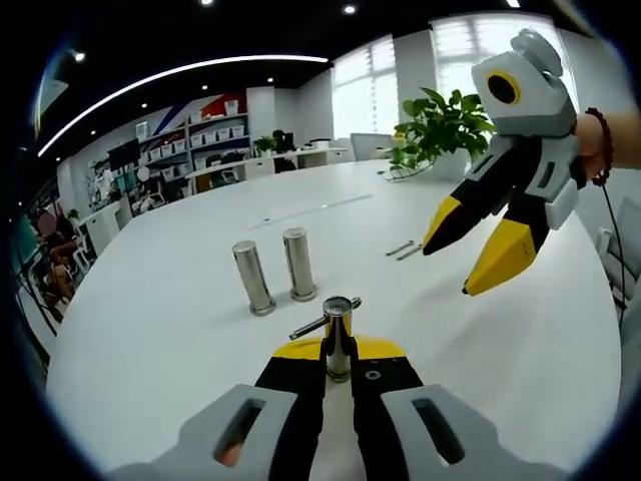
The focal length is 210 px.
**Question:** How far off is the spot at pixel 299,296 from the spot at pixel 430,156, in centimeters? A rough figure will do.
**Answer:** 65 centimeters

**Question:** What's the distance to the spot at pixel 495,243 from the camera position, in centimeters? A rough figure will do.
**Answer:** 9 centimeters

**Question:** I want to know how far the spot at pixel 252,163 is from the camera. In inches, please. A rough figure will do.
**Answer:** 99 inches

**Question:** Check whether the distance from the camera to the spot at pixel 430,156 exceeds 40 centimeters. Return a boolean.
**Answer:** True

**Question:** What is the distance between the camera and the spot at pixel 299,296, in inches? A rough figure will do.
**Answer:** 8 inches

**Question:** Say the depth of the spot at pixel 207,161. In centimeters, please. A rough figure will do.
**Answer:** 396 centimeters

